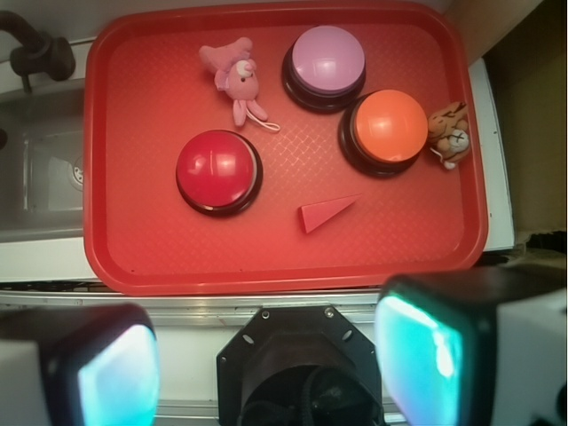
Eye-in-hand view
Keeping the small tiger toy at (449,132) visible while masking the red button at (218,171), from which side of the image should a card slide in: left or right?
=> Left
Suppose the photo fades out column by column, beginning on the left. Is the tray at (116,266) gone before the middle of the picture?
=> Yes
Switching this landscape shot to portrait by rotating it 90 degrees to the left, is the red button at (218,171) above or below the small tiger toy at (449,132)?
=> Below
